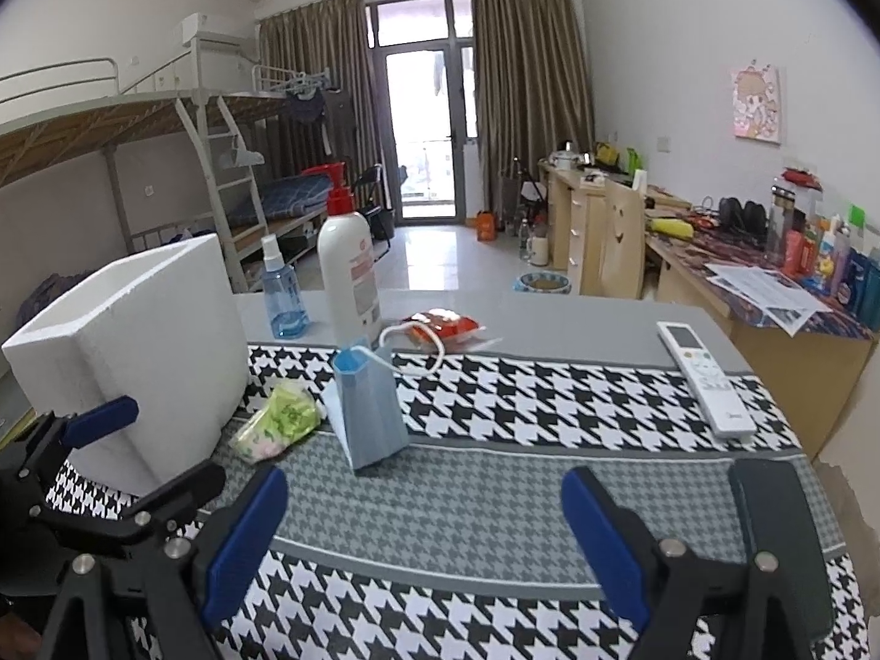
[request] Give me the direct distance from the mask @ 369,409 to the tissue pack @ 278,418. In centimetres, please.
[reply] 9.7 cm
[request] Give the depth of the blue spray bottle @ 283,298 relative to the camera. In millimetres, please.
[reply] 428 mm
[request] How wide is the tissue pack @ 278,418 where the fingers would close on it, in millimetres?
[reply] 41 mm
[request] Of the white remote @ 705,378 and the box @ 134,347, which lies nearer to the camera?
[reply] the box
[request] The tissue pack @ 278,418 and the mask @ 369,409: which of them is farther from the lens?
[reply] the tissue pack
